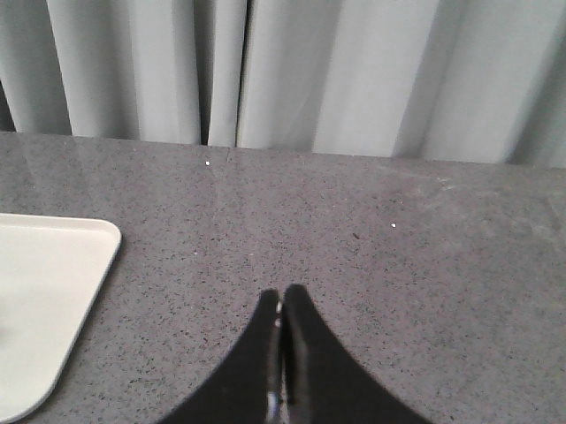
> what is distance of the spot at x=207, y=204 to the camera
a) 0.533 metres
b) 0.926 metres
a
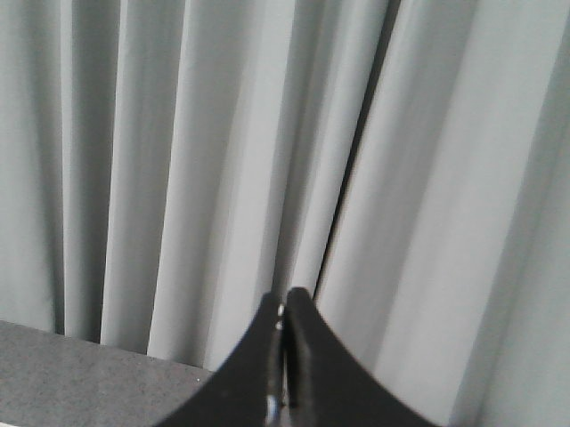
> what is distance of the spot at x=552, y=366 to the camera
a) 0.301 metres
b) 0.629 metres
b
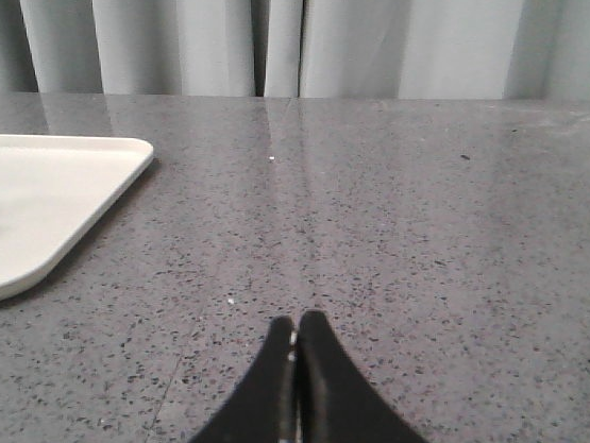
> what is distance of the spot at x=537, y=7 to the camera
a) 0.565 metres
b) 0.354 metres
a
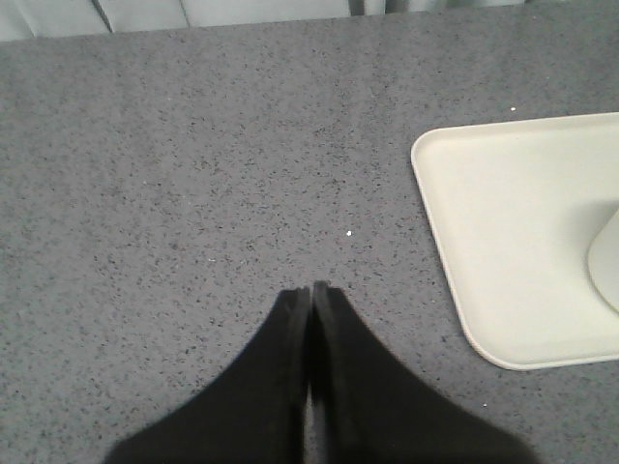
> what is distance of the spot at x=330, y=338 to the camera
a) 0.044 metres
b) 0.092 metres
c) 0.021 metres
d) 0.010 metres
b
